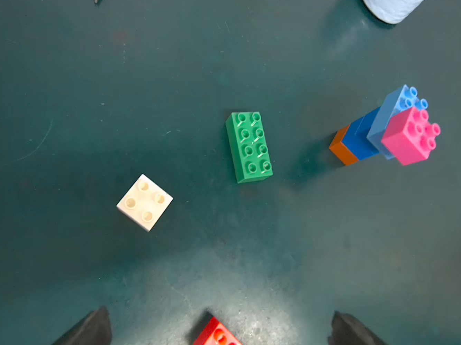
1. The green brick seen at (245, 131) stays put; if you carried the orange brick seen at (338, 148) there, would you move it right or left across the image?
left
2. Does the green brick seen at (245, 131) measure narrower than 20mm? Reply YES or NO.
NO.
